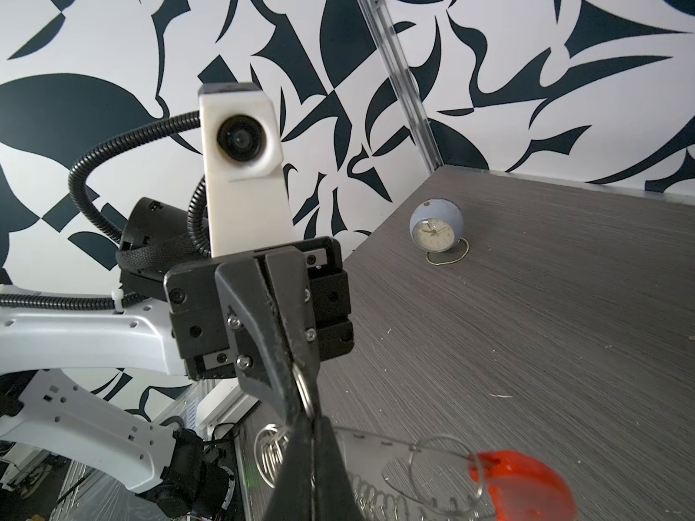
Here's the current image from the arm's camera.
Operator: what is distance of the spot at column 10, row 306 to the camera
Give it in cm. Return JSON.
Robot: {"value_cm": 23.2}
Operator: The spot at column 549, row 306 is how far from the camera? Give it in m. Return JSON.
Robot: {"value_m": 0.415}
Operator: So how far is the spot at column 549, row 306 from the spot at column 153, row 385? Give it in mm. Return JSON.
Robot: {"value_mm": 819}
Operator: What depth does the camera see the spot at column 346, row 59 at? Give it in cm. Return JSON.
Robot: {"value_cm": 63.7}
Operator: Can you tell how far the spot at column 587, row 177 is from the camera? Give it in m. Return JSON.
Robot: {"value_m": 0.540}
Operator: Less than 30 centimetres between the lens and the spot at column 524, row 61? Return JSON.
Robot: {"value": false}
